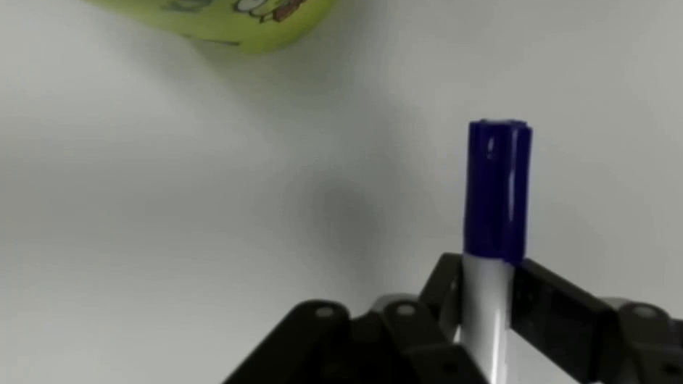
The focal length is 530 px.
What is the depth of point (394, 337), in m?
0.114
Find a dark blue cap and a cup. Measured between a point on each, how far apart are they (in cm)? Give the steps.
Dark blue cap: pixel (499, 137), depth ~ 14.8 cm
Cup: pixel (248, 5), depth ~ 14.6 cm
Difference in the image plane ~ 7.8 cm
Depth difference = 14.8 - 14.6 = 0.2 cm
Distance = sqrt(difference in the image plane**2 + depth difference**2) = sqrt(7.8**2 + 0.2**2) = 7.8 cm
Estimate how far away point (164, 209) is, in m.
0.213
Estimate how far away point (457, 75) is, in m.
0.190
